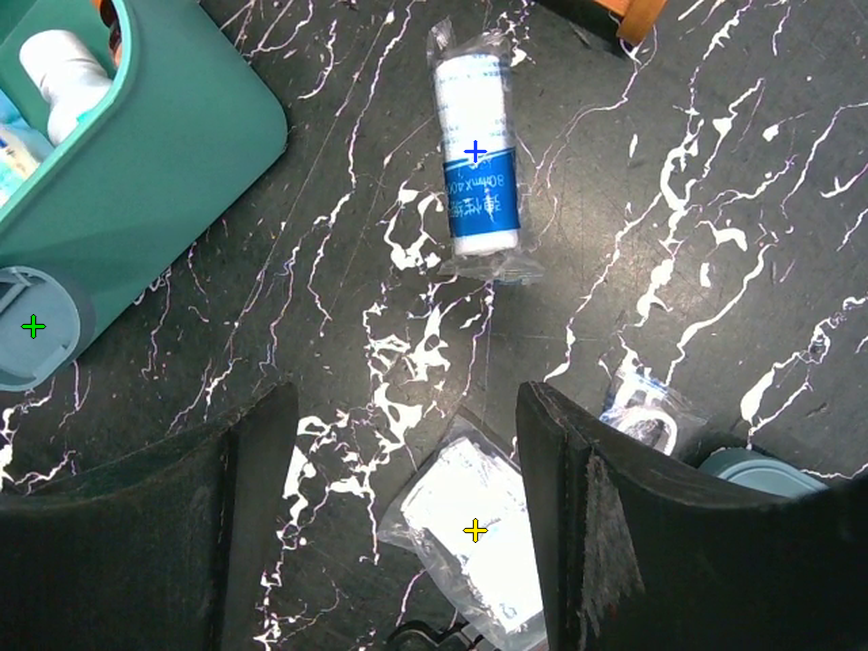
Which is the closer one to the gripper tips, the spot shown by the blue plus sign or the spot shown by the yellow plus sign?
the spot shown by the blue plus sign
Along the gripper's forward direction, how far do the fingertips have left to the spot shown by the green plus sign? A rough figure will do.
about 4 cm
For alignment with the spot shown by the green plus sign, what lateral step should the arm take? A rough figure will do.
left 13 cm
